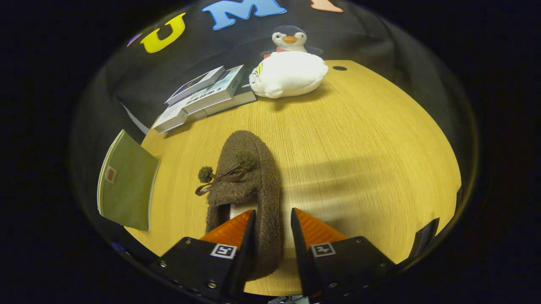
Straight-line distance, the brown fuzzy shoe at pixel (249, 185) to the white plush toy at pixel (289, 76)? 25.2 cm
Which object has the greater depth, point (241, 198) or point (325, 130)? point (325, 130)
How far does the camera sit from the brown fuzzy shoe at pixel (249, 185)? 15.6 cm
